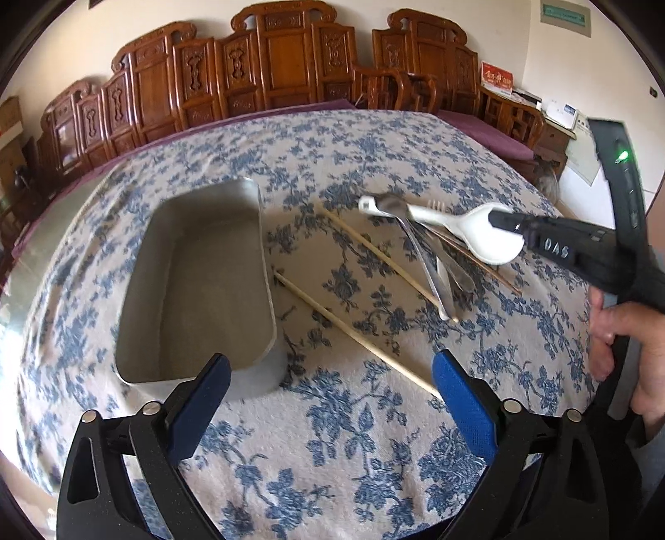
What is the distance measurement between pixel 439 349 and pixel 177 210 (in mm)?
299

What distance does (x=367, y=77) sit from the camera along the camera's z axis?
0.853m

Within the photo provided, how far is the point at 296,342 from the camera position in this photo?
0.634 feet

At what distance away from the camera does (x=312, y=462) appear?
137mm

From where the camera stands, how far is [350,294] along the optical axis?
221 mm

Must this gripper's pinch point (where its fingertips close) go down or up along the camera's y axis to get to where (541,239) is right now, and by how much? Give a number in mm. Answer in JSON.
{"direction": "up", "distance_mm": 61}

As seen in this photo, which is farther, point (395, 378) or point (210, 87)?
point (210, 87)

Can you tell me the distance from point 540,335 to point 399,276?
0.163 meters

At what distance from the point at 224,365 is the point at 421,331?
153 millimetres

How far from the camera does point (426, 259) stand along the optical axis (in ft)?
0.803

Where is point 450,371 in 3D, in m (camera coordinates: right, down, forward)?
(0.050, 0.037, 0.096)

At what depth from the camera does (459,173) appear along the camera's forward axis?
37.3 cm

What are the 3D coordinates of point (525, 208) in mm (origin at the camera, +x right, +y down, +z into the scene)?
(321, -123, 323)

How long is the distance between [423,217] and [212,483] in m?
0.312

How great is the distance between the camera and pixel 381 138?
454 mm

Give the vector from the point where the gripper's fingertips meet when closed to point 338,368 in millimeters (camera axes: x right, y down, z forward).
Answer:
(5, 28, 50)

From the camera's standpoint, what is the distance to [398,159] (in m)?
0.390

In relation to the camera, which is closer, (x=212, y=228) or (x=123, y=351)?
(x=123, y=351)

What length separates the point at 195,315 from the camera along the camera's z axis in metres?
0.206

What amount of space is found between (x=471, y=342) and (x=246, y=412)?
0.608ft

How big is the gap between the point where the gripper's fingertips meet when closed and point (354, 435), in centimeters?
7.2

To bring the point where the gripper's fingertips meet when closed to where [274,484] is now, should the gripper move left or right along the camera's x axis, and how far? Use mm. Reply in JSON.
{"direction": "left", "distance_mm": 38}

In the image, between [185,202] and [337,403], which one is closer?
[337,403]

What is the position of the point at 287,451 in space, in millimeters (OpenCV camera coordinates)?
(-30, 112, 142)

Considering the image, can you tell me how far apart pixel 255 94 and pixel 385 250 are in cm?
121.3

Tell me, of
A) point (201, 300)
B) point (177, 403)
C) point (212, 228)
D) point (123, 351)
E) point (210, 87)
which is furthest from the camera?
point (210, 87)

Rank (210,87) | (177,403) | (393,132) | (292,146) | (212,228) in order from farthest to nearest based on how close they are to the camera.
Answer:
(210,87) → (393,132) → (292,146) → (212,228) → (177,403)
